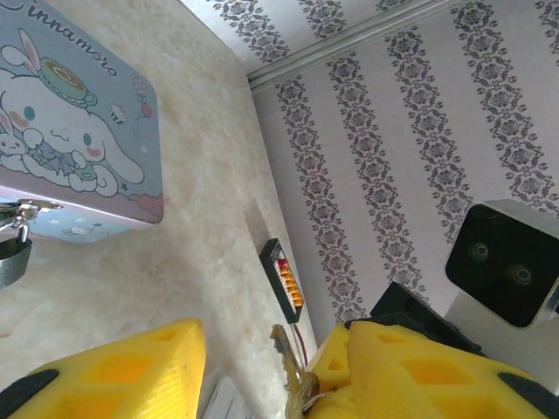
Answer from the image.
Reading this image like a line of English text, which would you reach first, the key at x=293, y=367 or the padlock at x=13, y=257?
The padlock
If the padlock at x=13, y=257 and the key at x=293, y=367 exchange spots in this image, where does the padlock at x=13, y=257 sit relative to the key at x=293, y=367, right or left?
Right
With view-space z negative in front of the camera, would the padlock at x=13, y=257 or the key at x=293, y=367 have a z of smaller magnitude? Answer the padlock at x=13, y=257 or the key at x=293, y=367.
The key
